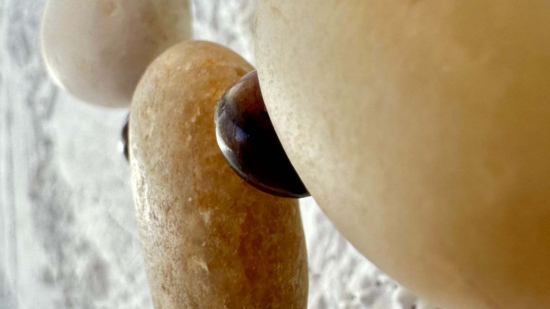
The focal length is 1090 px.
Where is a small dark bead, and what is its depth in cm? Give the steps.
Location: (255, 141)
Edge pixels: (228, 89), (284, 197)
Apparent size = sqrt((284 - 228)^2 + (197 - 89)^2) = 122 px
True size: about 1.2 cm
Depth = focal length * true size / apparent size = 1090 * 1.2 / 122 = 10.7 cm
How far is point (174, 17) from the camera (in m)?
0.14
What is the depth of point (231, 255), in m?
0.12
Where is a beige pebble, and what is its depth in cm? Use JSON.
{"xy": [215, 238], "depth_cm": 11.5}
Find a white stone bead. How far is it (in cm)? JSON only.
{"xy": [112, 23], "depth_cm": 13.9}
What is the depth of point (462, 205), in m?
0.08
